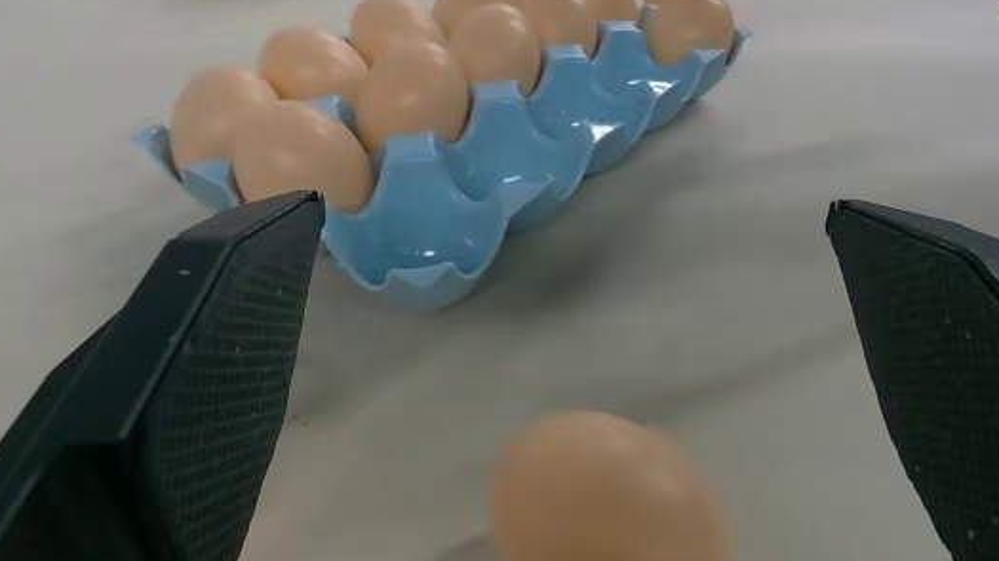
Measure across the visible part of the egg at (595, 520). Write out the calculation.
Real span ≈ 4.3 cm
Endpoints: (491, 520), (724, 520)
Span in pixels = 724 - 491 = 233 px
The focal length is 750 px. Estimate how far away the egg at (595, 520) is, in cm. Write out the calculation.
Distance = focal length × real span / span in pixels = 750 × 4.3 / 233 = 13.8 cm
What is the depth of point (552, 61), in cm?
29.4
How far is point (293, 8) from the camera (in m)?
0.490
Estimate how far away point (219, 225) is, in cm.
8.2
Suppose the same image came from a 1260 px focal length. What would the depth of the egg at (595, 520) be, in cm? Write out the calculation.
Distance = focal length × real span / span in pixels = 1260 × 4.3 / 233 = 23.3 cm
